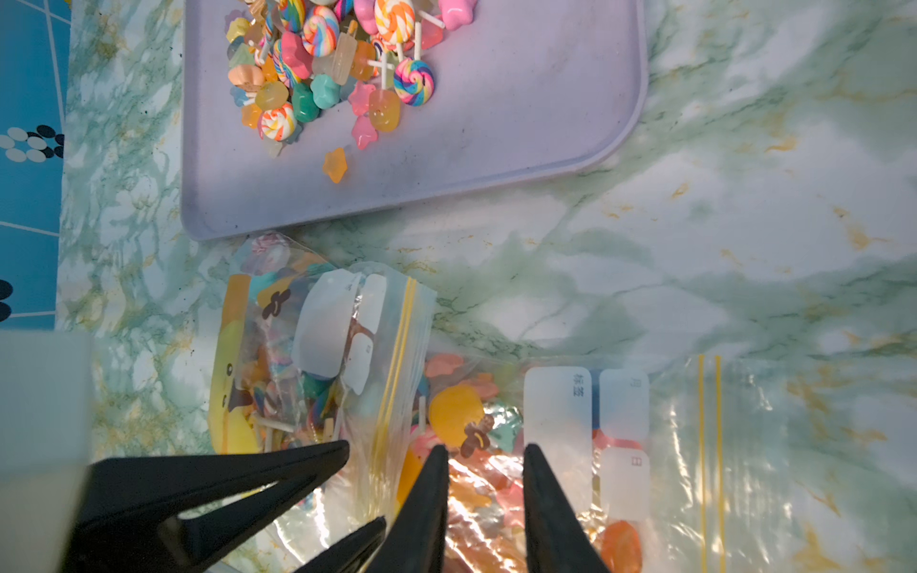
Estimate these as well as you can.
<question>Is the ziploc bag near 613,420 positioned to the left or right of the gripper in this frame?</question>
<answer>Right.</answer>
<question>the move, not forward, that aims the claw at the pink star candy near 358,98?</question>
<answer>8.1 cm to the left / 9.4 cm up.</answer>
<question>hand lined up w/ the tray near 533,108 to within 4 cm? Yes or no?</question>
<answer>No.</answer>
<question>Robot, how far forward along the tool axis is the tray from your fingertips?</question>
<answer>13.0 cm.</answer>
<question>The ziploc bag near 613,420: how far in front of the fingers, along the direction the hand points?</question>
<answer>3.3 cm.</answer>
<question>How far does the arm still need to advance before the fingertips are even with the pink star candy near 358,98?</question>
<answer>18.0 cm.</answer>
